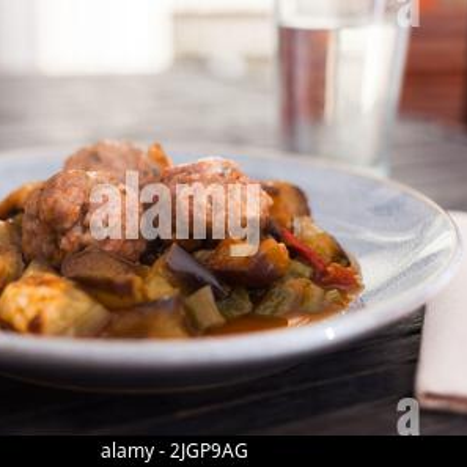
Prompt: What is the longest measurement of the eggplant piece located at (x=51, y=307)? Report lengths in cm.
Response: Around 3.8 centimeters

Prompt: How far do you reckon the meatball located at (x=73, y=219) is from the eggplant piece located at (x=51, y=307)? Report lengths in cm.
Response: Around 5.6 centimeters

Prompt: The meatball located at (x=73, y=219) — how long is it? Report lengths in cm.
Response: Around 4.5 centimeters

